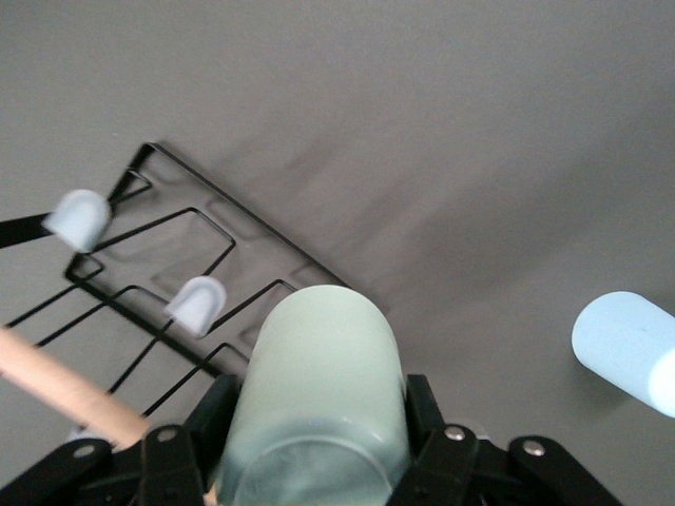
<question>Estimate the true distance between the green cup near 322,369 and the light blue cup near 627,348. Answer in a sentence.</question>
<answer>I'd say 26.2 cm.</answer>
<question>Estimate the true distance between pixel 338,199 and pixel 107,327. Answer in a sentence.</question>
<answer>I'd say 21.8 cm.</answer>
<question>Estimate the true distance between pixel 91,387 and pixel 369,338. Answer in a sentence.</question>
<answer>I'd say 11.4 cm.</answer>
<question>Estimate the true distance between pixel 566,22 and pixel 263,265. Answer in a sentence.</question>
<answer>I'd say 29.3 cm.</answer>
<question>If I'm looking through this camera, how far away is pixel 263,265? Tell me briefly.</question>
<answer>32.8 cm or so.</answer>
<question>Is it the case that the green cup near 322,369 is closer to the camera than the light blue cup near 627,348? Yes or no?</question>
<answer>yes</answer>
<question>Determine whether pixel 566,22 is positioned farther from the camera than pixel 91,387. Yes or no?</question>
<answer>yes</answer>
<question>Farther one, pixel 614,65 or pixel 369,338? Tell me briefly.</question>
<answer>Looks like pixel 614,65.</answer>
